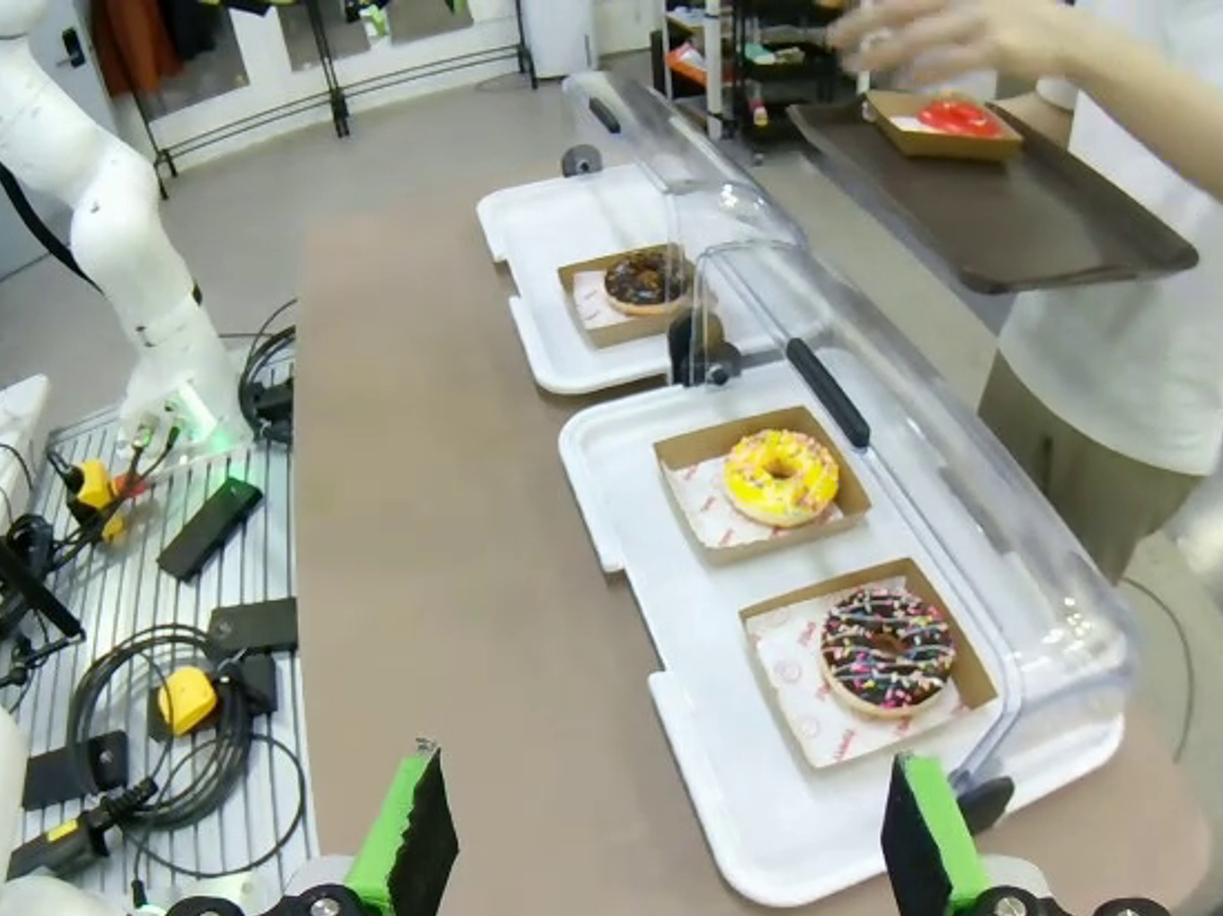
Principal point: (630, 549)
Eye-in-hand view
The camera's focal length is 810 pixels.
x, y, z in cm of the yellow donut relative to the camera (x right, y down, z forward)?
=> (12.2, -6.6, 65.5)
